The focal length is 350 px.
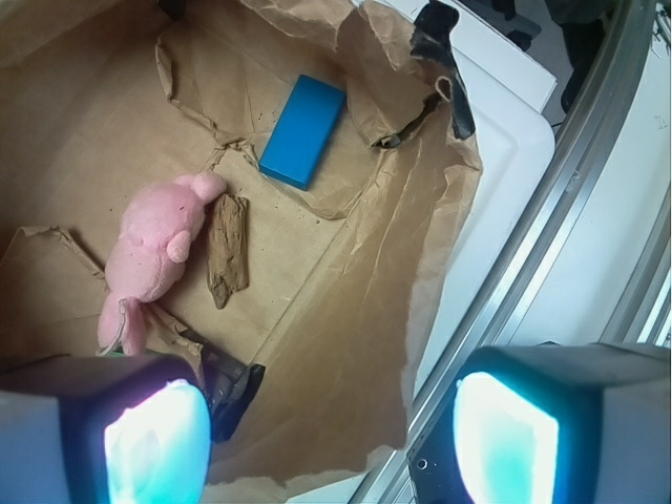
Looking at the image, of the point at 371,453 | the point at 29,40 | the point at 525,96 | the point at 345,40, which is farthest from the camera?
the point at 525,96

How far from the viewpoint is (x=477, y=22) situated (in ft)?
0.77

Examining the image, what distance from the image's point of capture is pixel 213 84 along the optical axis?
0.20 meters

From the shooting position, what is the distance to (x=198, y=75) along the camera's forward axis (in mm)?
200

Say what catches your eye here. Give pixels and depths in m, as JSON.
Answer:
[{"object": "brown wood scrap", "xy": [228, 249], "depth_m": 0.195}, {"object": "metal rail", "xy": [557, 210], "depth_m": 0.220}, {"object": "blue block", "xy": [302, 130], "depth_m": 0.197}]

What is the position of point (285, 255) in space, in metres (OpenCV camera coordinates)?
(-0.021, -0.001, 0.212)

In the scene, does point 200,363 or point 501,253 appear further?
point 501,253

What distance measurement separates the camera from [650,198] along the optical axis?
0.803ft

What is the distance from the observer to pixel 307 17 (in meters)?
0.12

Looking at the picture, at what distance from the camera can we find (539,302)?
230mm

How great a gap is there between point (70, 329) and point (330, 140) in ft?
0.62

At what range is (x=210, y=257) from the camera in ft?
0.63

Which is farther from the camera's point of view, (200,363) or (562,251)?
(562,251)

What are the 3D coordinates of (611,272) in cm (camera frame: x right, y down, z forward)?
(21.4, 1.1, 23.8)

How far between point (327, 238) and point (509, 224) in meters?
0.12

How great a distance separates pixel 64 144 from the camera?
0.19m

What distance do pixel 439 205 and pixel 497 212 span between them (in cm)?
14.8

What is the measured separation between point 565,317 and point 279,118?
23.3cm
